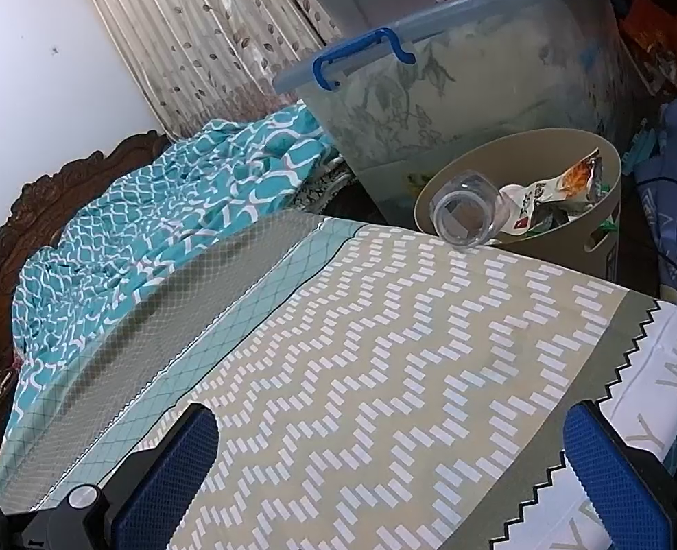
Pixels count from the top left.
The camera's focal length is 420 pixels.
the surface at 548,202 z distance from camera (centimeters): 34.9
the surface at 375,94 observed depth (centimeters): 54.3
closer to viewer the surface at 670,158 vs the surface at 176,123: surface at 670,158
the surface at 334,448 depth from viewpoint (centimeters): 22.9
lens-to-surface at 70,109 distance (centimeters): 205.3
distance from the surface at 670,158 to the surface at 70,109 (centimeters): 278.8
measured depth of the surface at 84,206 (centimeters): 210.4
